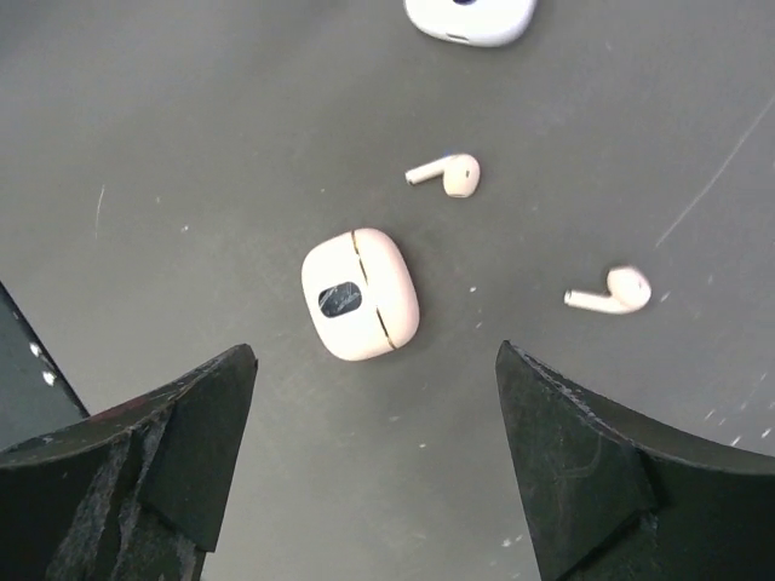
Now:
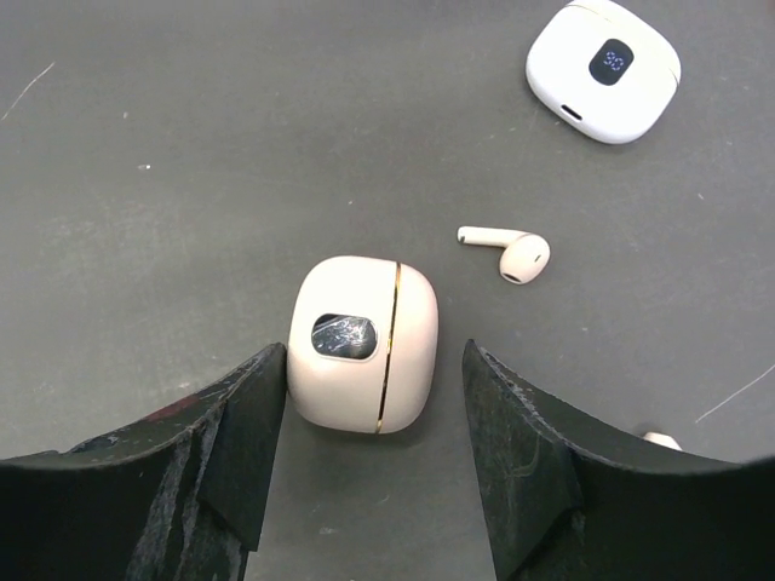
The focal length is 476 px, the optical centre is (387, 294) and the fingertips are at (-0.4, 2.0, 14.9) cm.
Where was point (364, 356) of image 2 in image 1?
[357, 306]
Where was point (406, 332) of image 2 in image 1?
[379, 278]
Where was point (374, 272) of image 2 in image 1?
[341, 246]
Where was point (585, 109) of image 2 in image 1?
[466, 29]
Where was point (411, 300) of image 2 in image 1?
[372, 255]
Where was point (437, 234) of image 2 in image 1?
[392, 185]
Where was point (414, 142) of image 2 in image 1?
[350, 121]
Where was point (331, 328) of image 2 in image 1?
[329, 298]
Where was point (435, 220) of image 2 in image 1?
[386, 175]
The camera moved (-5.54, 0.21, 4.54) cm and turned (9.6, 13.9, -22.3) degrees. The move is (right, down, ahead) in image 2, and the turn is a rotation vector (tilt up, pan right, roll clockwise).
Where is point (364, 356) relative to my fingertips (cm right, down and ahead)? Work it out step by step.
Match in image 1: (357, 306)
Lens distortion: small
With the camera's turn undone = (357, 306) rotated by (-9.6, -13.9, 22.3) degrees = (220, 351)
Disparity in x = 220 - 364 = -144 px
Pixels from centre = 220 - 387 = -167 px
Depth = (focal length × move right - pixels from centre × move ahead) / disparity = (476 × (-5.54) - (-167) × 4.54) / (-144) = (-2637.04 - (-758.18)) / (-144) = -1878.86 / (-144) = 13.0 cm
Right of the camera = (x - centre x) × depth / focal length = (364 - 387) × 13.0 / 476 = -0.6 cm
Down from the camera = (y - centre y) × depth / focal length = (356 - 294) × 13.0 / 476 = 1.7 cm
From the fingertips = (right, down, depth) - fingertips = (-0.6, 1.7, 13.0) - (-0.4, 2.0, 14.9) = (-0.2, -0.3, -1.9) cm
If I closed now, would that point be between the fingertips? maybe
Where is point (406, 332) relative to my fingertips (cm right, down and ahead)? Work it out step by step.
Match in image 1: (379, 278)
Lens distortion: small
With the camera's turn undone = (379, 278) rotated by (-9.6, -13.9, 22.3) degrees = (254, 332)
Disparity in x = 254 - 406 = -152 px
Pixels from centre = 254 - 387 = -133 px
Depth = (focal length × move right - pixels from centre × move ahead) / disparity = (476 × (-5.54) - (-133) × 4.54) / (-152) = (-2637.04 - (-603.82)) / (-152) = -2033.22 / (-152) = 13.4 cm
Right of the camera = (x - centre x) × depth / focal length = (406 - 387) × 13.4 / 476 = 0.5 cm
Down from the camera = (y - centre y) × depth / focal length = (332 - 294) × 13.4 / 476 = 1.1 cm
From the fingertips = (right, down, depth) - fingertips = (0.5, 1.1, 13.4) - (-0.4, 2.0, 14.9) = (0.9, -0.9, -1.5) cm
If I closed now, would that point be between the fingertips? maybe
